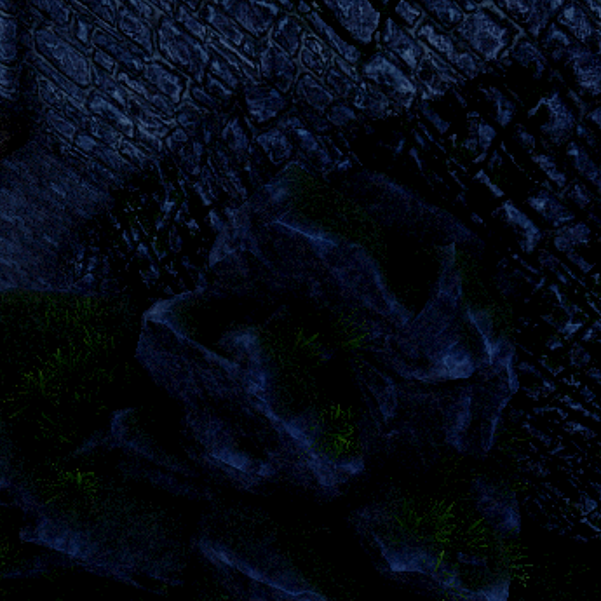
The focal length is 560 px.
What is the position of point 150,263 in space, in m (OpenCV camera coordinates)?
(-2.64, -0.53, 11.05)

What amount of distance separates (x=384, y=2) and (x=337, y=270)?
3415mm

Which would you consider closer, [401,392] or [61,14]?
[401,392]

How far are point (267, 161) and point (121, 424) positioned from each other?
15.4 feet

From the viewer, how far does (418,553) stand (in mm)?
8169

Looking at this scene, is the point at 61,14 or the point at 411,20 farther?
the point at 61,14

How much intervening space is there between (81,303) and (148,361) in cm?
197

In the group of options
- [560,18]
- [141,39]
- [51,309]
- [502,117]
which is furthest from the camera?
[51,309]

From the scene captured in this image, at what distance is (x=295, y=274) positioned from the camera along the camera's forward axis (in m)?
7.92

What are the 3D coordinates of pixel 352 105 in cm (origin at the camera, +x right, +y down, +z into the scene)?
(85, -274, 877)

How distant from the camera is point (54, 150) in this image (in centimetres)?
1177

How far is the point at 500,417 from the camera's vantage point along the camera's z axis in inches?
364

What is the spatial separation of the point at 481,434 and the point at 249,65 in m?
6.89

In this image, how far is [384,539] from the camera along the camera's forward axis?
27.5 ft

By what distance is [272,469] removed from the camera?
8214mm

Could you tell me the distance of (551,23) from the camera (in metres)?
7.10

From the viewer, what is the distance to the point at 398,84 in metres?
8.32

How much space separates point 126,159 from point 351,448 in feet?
22.3

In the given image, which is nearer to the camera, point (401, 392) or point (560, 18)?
point (560, 18)

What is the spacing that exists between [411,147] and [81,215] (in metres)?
7.07

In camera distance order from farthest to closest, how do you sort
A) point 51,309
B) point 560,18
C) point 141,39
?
point 51,309, point 141,39, point 560,18

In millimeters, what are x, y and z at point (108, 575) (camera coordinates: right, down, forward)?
(-3169, 4641, 9198)

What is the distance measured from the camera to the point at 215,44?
9165mm
